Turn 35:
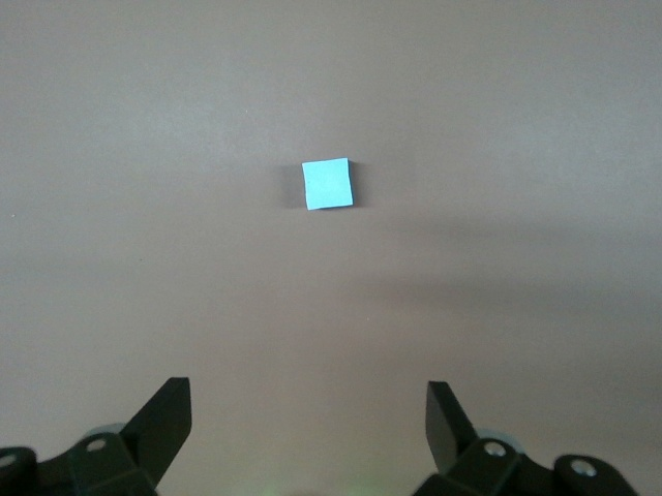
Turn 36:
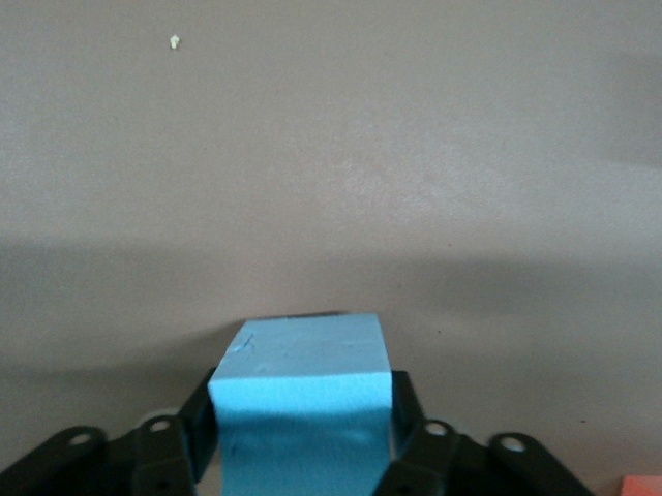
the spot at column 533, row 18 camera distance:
20.7 centimetres
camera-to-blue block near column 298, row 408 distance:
12.6 centimetres
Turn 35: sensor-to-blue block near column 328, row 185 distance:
51.3 centimetres
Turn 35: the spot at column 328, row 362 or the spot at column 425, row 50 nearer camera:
the spot at column 425, row 50
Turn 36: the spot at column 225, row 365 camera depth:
13.4 centimetres
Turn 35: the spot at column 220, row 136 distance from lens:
56.3 centimetres
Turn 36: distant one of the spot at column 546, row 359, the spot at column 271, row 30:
the spot at column 546, row 359
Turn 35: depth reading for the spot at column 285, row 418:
64.5 centimetres
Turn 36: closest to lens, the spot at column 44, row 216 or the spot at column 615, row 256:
the spot at column 44, row 216
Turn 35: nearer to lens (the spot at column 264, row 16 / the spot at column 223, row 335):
the spot at column 264, row 16
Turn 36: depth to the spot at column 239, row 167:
17.8 centimetres
